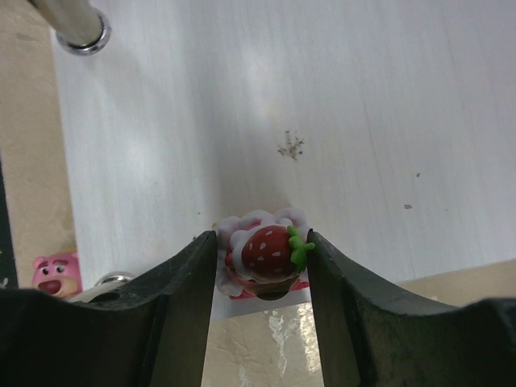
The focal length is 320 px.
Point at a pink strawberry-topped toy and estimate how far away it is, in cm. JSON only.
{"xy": [264, 246], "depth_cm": 12.5}
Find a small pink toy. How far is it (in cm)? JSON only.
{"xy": [56, 277], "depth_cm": 20.0}
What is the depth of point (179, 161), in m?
0.184
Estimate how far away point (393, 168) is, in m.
0.192
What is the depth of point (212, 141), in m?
0.186
